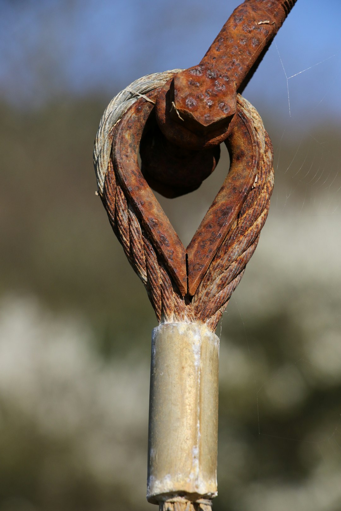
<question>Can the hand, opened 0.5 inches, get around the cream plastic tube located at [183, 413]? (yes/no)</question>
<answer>no</answer>
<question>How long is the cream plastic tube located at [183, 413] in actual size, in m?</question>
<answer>0.063 meters or so.</answer>
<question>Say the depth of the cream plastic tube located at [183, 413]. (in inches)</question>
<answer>It's roughly 13.1 inches from the lens.</answer>
